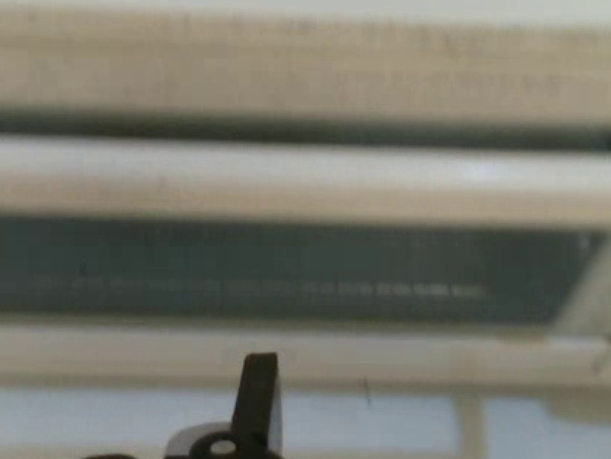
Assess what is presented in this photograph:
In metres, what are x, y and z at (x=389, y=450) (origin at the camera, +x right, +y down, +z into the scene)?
(0.050, 0.133, 0.533)

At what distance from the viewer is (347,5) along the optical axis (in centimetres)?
29.6

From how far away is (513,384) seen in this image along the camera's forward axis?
55.0cm

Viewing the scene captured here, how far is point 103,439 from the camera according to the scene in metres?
0.524

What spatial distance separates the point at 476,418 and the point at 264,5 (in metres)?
0.333

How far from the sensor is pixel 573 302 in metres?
0.448

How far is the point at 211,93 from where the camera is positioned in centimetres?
32.3

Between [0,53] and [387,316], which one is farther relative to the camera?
[387,316]

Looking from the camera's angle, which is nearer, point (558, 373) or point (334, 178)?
point (334, 178)

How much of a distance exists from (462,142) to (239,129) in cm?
8.8

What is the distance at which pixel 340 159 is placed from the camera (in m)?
0.318

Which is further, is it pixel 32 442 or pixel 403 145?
pixel 32 442

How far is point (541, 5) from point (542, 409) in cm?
31.7

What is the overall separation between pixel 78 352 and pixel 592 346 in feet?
0.921

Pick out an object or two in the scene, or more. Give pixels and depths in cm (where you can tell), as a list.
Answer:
- long cream bar handle (280, 176): 31.4 cm
- dark glass window (251, 272)

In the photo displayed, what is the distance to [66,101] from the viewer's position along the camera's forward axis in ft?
1.072

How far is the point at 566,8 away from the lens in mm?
299

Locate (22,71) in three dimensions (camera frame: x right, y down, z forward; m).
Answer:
(-0.099, -0.056, 0.314)
